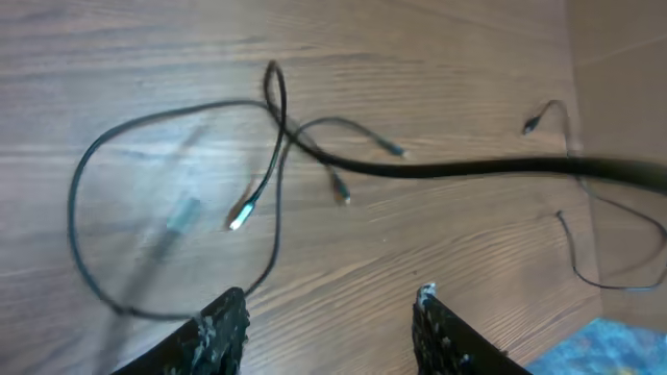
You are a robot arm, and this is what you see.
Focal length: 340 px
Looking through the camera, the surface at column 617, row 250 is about 76 cm away.
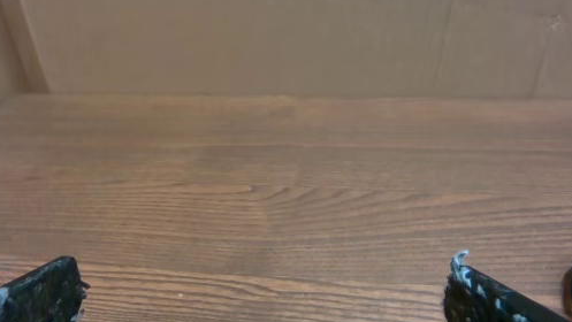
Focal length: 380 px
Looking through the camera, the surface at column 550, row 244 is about 33 cm away.
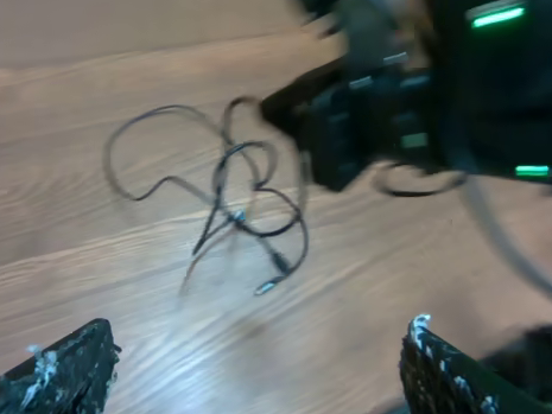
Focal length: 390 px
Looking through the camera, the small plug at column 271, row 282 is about 58 cm away.
